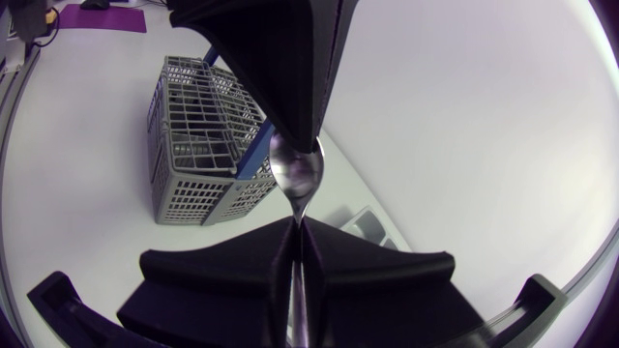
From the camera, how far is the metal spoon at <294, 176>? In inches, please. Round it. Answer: 4 inches.
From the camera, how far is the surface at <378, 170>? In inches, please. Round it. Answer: 28 inches.
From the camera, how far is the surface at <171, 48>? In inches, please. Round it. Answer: 19 inches.
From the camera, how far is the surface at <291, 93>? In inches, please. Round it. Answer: 3 inches.
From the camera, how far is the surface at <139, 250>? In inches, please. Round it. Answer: 7 inches.
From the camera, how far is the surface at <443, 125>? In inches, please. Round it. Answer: 22 inches.
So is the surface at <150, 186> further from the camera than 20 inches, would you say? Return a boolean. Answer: False
